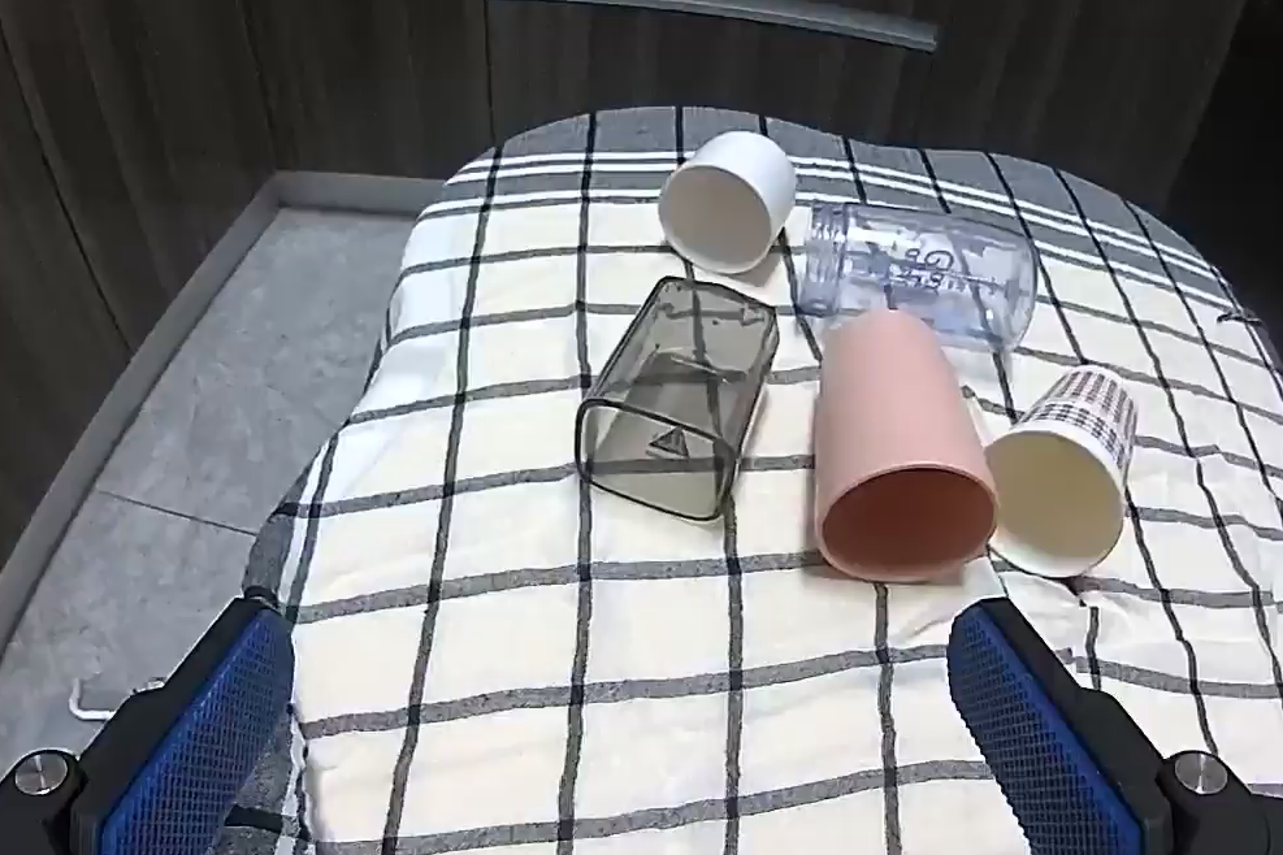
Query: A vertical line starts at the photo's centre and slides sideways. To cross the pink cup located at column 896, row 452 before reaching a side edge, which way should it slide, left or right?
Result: Right.
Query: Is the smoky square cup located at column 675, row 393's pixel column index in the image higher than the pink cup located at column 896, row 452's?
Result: No.
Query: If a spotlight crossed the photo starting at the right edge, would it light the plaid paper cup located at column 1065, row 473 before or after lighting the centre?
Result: Before.
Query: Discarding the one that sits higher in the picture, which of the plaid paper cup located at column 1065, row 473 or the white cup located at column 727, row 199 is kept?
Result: The plaid paper cup.
